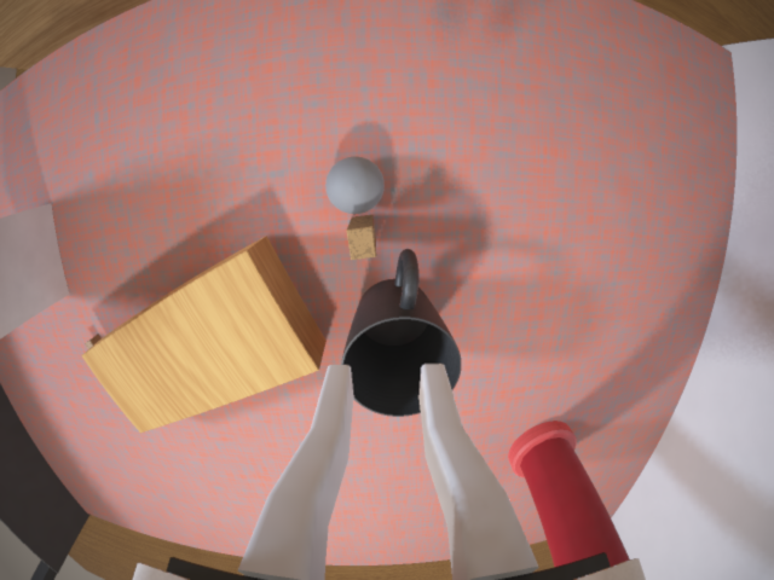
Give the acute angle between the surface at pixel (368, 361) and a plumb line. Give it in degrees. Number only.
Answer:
5
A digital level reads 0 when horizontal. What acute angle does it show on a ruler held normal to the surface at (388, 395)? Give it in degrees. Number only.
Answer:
4
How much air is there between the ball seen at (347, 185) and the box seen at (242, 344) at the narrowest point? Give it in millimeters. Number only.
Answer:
65
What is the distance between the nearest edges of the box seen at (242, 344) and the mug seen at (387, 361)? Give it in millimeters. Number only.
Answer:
30
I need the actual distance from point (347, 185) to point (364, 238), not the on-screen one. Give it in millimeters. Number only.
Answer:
38
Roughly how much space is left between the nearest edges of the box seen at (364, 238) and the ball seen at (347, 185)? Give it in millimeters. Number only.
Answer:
5
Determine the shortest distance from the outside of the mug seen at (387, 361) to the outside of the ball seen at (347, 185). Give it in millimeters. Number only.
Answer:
38
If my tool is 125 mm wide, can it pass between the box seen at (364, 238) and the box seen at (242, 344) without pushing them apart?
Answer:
no
